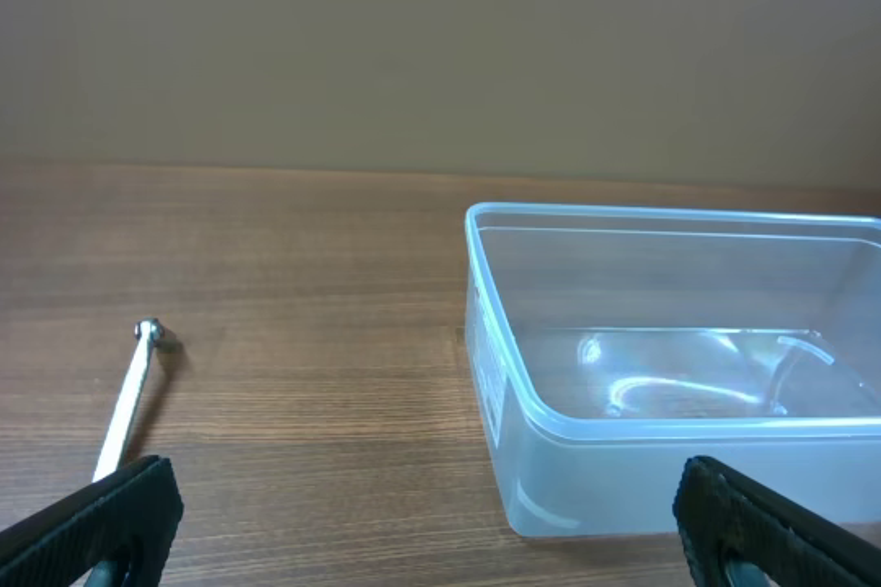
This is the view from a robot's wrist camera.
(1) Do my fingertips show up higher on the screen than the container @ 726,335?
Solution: No.
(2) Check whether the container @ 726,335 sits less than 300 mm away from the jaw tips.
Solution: No.
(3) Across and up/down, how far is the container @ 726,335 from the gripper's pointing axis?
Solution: 226 mm to the right and 133 mm down.
